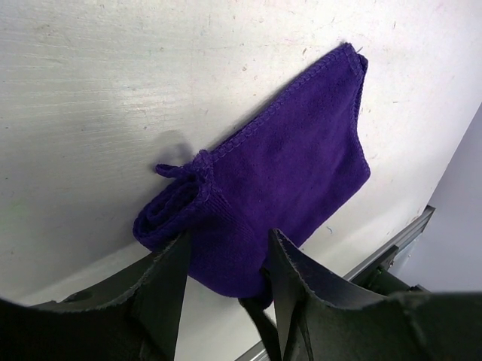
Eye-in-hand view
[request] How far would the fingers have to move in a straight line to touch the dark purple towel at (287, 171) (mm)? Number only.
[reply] 70
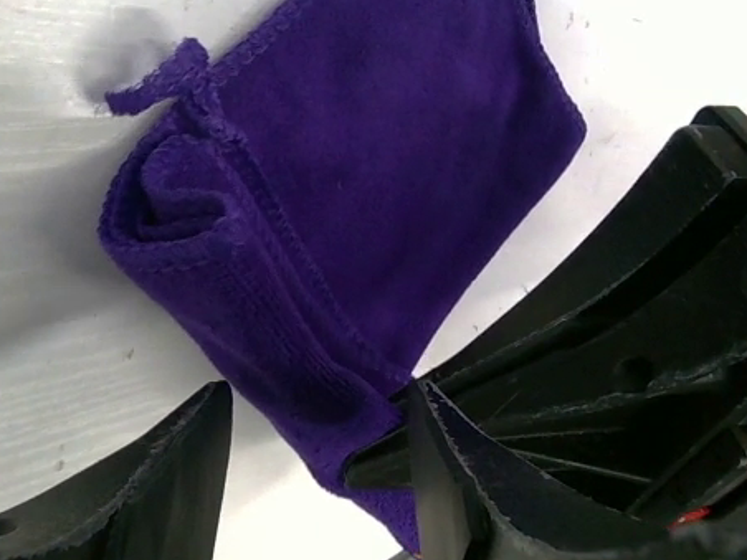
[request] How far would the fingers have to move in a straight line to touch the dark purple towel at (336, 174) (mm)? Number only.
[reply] 80
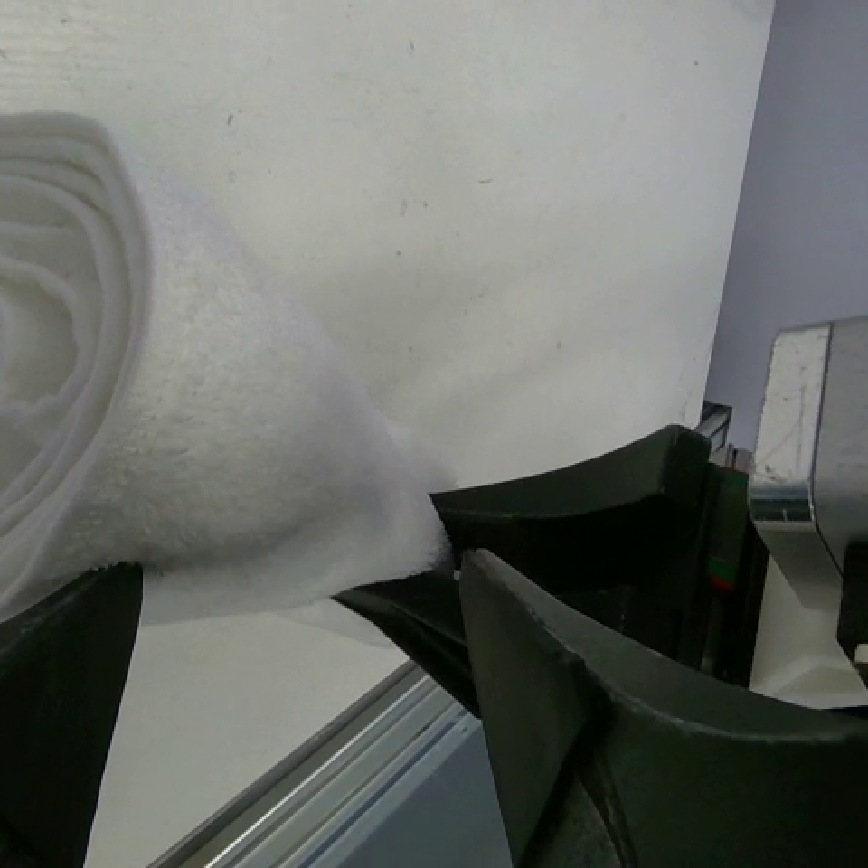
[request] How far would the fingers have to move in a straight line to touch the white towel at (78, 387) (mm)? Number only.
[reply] 57
